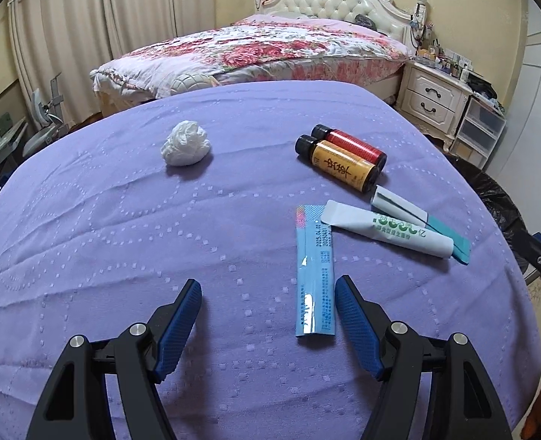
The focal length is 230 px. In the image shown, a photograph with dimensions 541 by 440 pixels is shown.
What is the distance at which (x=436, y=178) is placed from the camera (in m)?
0.180

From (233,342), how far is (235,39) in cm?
106.0

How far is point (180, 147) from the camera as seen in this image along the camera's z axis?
0.561 ft

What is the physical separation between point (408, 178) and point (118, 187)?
268 mm

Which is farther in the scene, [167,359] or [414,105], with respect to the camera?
[414,105]

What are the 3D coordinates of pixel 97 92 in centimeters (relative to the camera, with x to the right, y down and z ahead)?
(-136.0, -101.2, 122.9)

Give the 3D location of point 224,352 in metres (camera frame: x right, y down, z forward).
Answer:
(-0.023, 0.067, 0.102)

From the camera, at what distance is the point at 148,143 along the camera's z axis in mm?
227

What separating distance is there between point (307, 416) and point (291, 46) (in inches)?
33.89

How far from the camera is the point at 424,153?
0.673ft

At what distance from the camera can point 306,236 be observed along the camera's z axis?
5.56 inches

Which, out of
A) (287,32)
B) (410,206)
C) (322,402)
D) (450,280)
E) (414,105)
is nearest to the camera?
(322,402)

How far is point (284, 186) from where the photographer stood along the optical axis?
17.5 centimetres

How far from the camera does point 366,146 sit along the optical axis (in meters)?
0.175

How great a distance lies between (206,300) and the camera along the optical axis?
0.392 feet

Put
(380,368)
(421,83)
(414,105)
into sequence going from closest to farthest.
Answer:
(380,368) < (421,83) < (414,105)

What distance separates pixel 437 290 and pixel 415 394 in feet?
0.337

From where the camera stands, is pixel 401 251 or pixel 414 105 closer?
pixel 401 251

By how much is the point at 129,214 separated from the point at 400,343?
0.628ft

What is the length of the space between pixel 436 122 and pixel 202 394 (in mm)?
1901

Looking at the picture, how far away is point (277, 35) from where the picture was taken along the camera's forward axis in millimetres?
863

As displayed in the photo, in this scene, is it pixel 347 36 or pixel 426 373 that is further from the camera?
pixel 347 36

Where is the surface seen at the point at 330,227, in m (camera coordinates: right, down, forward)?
(0.039, 0.005, 0.146)
